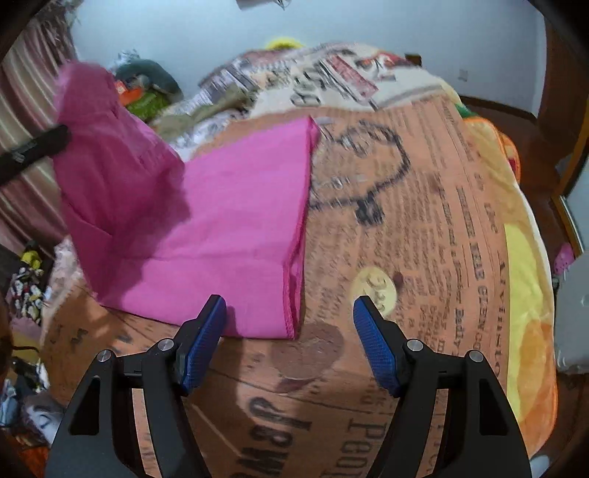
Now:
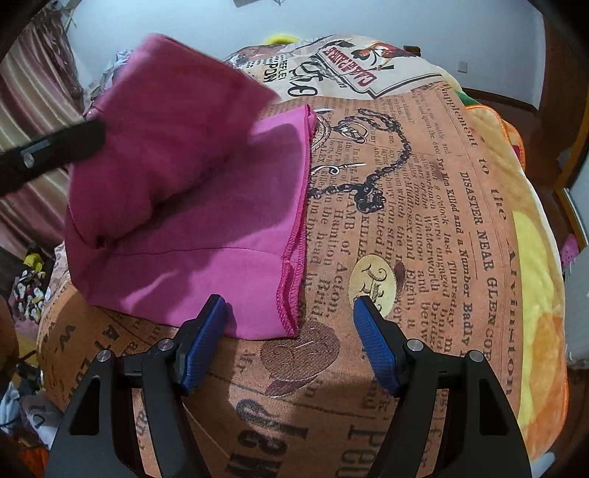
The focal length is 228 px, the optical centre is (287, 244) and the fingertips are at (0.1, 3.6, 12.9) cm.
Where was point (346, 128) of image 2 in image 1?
[348, 140]
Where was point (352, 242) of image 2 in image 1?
[353, 254]
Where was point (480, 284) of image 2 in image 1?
[472, 292]
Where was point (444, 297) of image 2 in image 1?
[440, 302]
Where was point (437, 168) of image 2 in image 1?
[434, 183]
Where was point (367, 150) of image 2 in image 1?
[368, 164]
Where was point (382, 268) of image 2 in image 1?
[381, 278]
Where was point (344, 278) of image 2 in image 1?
[345, 287]
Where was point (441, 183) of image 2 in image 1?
[438, 197]
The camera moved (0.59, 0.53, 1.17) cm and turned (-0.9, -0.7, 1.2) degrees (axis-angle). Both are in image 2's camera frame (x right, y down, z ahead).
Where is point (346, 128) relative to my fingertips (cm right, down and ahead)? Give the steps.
Match in image 1: (348, 140)
Lens distortion: too large to triangulate
Depth by eye ≈ 24.4 cm
Right of the camera ≈ 7.1 cm
Down from the camera ≈ -14.1 cm
Offset = (right, down, depth) - fingertips = (7.1, -14.1, 24.4) - (0.1, 3.6, 12.9) = (7.0, -17.7, 11.5) cm
Between the fingers? no
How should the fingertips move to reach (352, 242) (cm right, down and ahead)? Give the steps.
Match in image 1: (353, 254)
Lens distortion: small
Without the rotation = (353, 254) rotated by (0.9, 0.7, -1.2) degrees = (356, 249)
Shift in y = 249 - 242 = 7 px, too small to triangulate
Depth by eye ≈ 14.3 cm
Right of the camera = (x - centre x) · depth / focal length = (352 - 287) · 14.3 / 228 = 4.1 cm
Down from the camera = (y - centre y) · depth / focal length = (242 - 244) · 14.3 / 228 = -0.1 cm
Offset = (right, down, depth) - fingertips = (4.1, -0.1, 14.3) - (0.1, 3.6, 12.9) = (4.0, -3.7, 1.4) cm
Between the fingers? no
